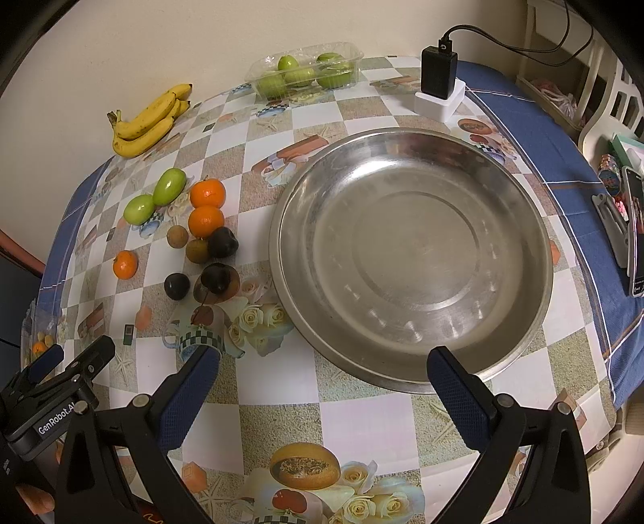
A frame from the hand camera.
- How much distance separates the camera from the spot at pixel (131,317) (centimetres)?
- 22.0 cm
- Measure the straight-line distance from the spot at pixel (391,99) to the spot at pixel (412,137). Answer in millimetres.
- 136 mm
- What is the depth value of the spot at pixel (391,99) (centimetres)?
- 27.4 cm
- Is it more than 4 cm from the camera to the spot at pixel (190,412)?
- Yes
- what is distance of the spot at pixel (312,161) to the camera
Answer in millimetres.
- 204 mm
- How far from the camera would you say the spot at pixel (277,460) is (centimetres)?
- 14.5 cm
